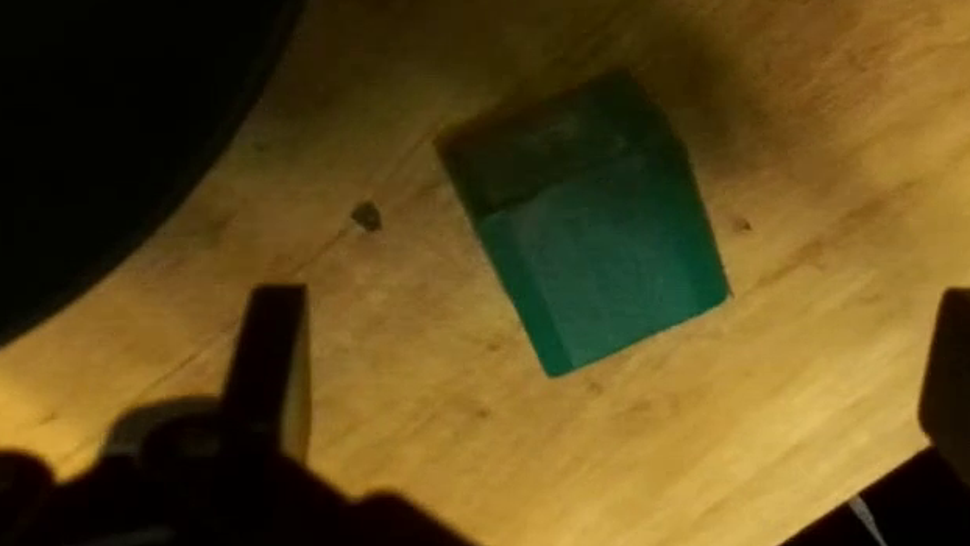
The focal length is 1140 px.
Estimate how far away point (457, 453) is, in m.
0.253
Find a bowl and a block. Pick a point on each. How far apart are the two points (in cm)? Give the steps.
Bowl: at (41, 97), depth ~ 17.2 cm
Block: at (610, 231), depth ~ 20.1 cm
Gap across the image ~ 9.2 cm
Depth gap = 20.1 - 17.2 = 2.9 cm
Straight-line distance = sqrt(gap across the image**2 + depth gap**2) = sqrt(9.2**2 + 2.9**2) = 9.6 cm
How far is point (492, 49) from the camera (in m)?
0.207
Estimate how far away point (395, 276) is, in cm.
22.8
